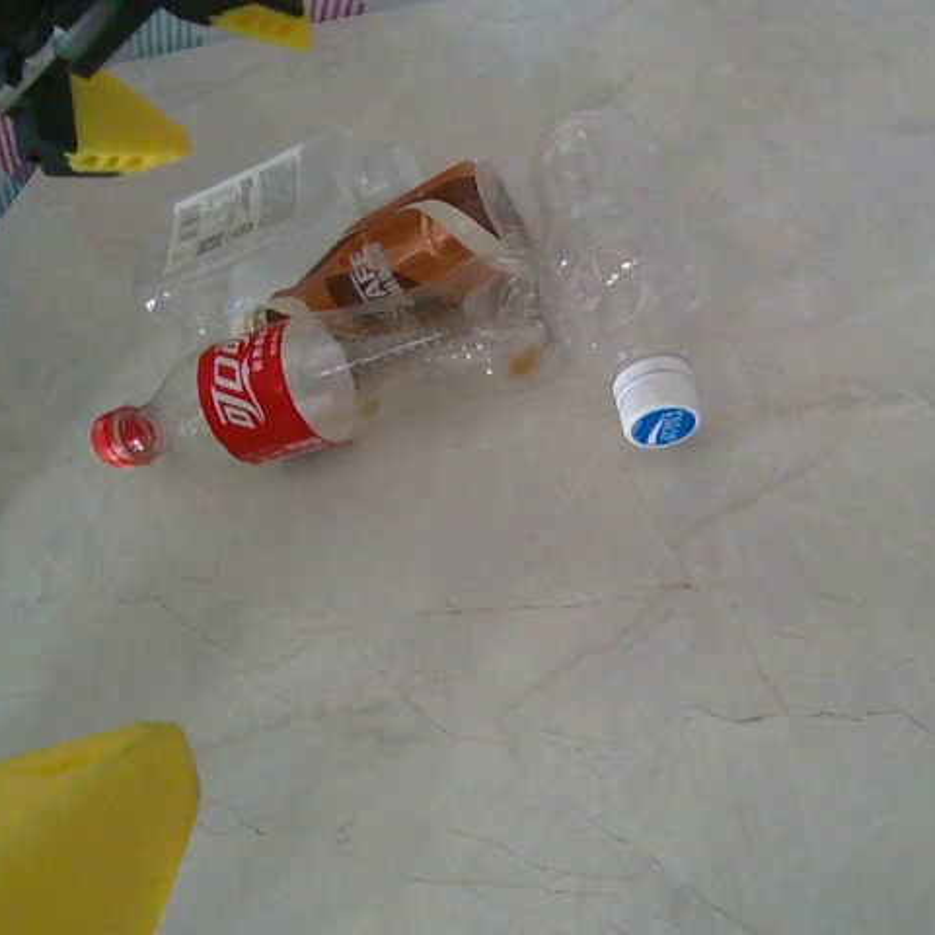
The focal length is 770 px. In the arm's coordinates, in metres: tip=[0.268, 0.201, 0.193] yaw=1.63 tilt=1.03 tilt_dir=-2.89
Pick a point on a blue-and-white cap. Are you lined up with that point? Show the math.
Blue-and-white cap: at (657, 404)
Spot straight below the gripper: (748, 864)
Error right in the image ≈ -0.008 m
Error up in the image ≈ 0.148 m
Image right, in the arm's axes = (cos(yaw), sin(yaw)) = (cos(1.63), sin(1.63)) = (-0.059, 0.998)
Image up, in the arm's axes = (-sin(yaw), cos(yaw)) = (-0.998, -0.059)
Move = error right * image right + error up * image up = -0.008 * (-0.059, 0.998) + 0.148 * (-0.998, -0.059) = (-0.147, -0.017) m
Goal = tip + move = (0.268, 0.201) + (-0.147, -0.017) = (0.121, 0.184) m
Length of the move = sqrt((-0.147)^2 + (-0.017)^2) = 0.148 m
Lined up (within 0.02 m)? 0.148 >= 0.02, so no
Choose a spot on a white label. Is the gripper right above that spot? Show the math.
White label: at (240, 215)
Spot straight below the gripper: (748, 864)
Error right in the image ≈ -0.227 m
Error up in the image ≈ 0.319 m
Image right, in the arm's axes = (cos(yaw), sin(yaw)) = (cos(1.63), sin(1.63)) = (-0.059, 0.998)
Image up, in the arm's axes = (-sin(yaw), cos(yaw)) = (-0.998, -0.059)
Move = error right * image right + error up * image up = -0.227 * (-0.059, 0.998) + 0.319 * (-0.998, -0.059) = (-0.305, -0.245) m
Goal = tip + move = (0.268, 0.201) + (-0.305, -0.245) = (-0.037, -0.044) m
Length of the move = sqrt((-0.305)^2 + (-0.245)^2) = 0.391 m
Lined up (within 0.02 m)? 0.391 >= 0.02, so no
